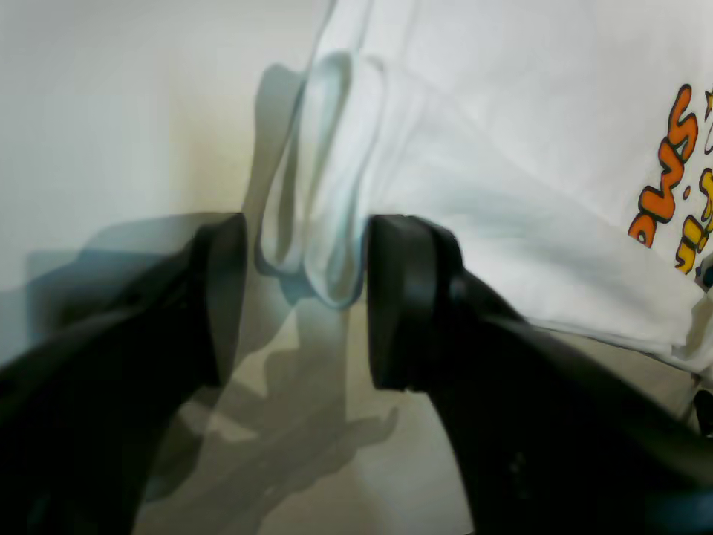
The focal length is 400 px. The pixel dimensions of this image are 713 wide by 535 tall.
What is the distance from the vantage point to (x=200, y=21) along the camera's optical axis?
101 millimetres

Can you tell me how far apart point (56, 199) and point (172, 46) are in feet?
0.16

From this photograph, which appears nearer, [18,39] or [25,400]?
[25,400]

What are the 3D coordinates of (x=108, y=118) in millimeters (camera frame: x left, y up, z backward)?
(60, 36, -93)

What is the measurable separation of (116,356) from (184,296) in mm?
19

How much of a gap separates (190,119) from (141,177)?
0.02 m

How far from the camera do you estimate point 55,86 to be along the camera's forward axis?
0.281 feet

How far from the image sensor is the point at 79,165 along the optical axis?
9.1cm

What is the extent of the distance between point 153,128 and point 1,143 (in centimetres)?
3.2

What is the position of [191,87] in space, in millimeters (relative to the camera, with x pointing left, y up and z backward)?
(43, 47, -102)

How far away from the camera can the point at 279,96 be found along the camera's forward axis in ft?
0.38

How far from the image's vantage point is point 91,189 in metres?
0.09

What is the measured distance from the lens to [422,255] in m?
0.09

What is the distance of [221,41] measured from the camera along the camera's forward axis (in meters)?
0.10

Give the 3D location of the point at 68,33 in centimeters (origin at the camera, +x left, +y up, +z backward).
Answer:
(6.5, 5.3, -8.5)

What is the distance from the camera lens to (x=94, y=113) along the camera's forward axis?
0.298ft

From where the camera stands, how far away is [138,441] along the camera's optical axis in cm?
7.4

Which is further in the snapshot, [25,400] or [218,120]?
[218,120]

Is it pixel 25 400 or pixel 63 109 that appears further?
pixel 63 109

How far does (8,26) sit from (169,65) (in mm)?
33

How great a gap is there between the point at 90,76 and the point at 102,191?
2.7 centimetres
